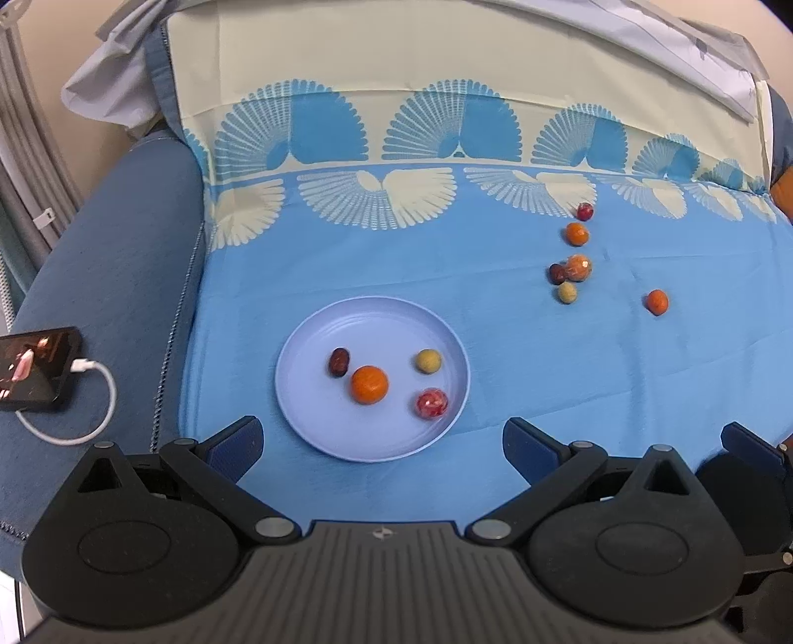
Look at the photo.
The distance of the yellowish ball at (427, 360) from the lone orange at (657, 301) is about 358 millimetres.
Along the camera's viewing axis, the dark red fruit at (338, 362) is 381 millimetres out.
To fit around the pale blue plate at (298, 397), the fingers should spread 198 millimetres.
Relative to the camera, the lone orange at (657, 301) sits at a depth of 425 millimetres.
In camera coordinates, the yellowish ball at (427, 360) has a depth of 384 millimetres.
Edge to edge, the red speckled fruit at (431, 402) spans 32 millimetres.
